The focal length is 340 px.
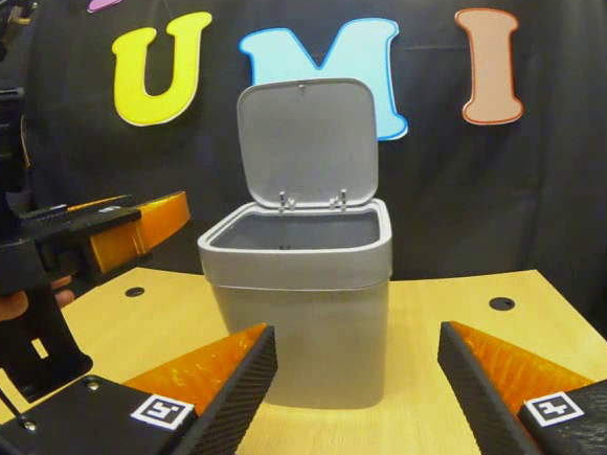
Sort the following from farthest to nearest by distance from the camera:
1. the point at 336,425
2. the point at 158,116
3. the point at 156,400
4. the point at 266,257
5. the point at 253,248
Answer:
the point at 158,116 → the point at 253,248 → the point at 336,425 → the point at 266,257 → the point at 156,400

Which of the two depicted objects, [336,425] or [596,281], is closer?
[336,425]

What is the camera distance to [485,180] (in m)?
0.652

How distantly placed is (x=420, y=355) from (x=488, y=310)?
0.652 ft

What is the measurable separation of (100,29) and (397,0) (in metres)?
0.829

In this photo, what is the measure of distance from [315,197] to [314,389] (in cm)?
29.6

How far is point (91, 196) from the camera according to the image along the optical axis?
854mm

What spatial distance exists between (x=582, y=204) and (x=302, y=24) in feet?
2.551

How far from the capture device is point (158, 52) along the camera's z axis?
0.672 m

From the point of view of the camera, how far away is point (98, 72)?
2.356ft

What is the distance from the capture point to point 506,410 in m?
0.071

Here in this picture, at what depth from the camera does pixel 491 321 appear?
0.529 meters

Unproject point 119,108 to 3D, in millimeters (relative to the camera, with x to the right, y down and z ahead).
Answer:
(-499, -329, 733)

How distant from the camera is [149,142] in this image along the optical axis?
2.494 ft

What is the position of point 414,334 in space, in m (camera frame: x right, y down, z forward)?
(0.190, 0.222, 0.547)

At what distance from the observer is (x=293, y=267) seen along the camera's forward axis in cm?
30.7

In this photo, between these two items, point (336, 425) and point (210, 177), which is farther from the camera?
point (210, 177)

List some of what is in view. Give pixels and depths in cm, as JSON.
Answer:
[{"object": "bin", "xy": [300, 303], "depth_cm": 32.1}]
